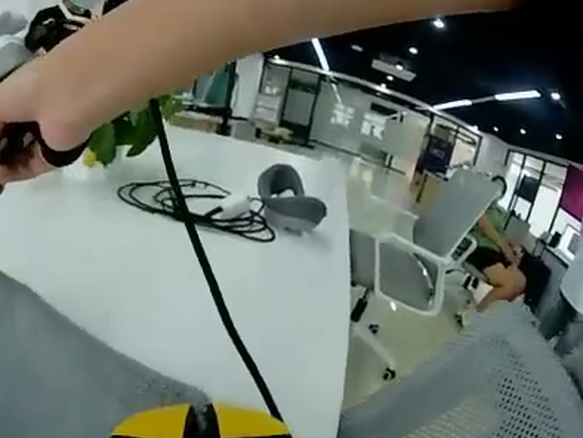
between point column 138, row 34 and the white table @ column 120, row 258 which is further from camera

the white table @ column 120, row 258

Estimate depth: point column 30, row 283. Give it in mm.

250 millimeters

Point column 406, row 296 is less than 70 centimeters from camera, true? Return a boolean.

false

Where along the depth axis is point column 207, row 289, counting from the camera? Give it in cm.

35.4 centimeters

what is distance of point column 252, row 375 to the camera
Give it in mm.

254 millimeters

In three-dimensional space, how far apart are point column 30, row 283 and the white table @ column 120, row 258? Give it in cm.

12.5 centimeters

